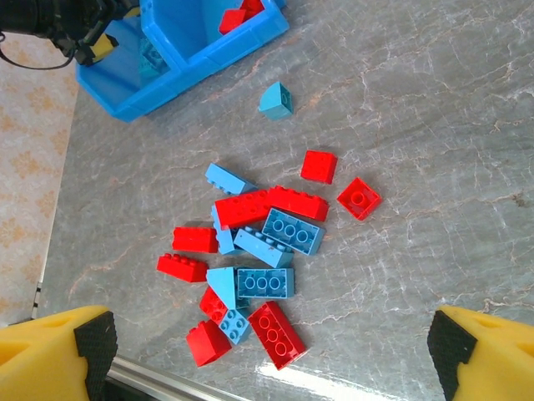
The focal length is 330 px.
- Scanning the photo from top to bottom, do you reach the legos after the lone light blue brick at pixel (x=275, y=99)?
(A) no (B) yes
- (B) yes
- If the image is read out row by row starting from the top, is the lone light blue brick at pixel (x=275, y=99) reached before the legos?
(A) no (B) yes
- (B) yes
